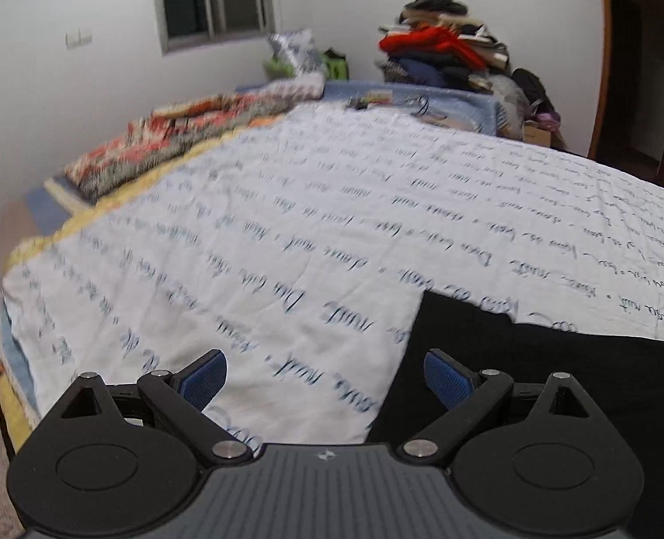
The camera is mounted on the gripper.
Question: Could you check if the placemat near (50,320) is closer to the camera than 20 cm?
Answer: placemat not visible

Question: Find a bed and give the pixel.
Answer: (311,229)

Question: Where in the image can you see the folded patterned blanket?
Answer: (176,142)

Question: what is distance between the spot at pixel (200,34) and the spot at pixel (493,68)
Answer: 210.8 cm

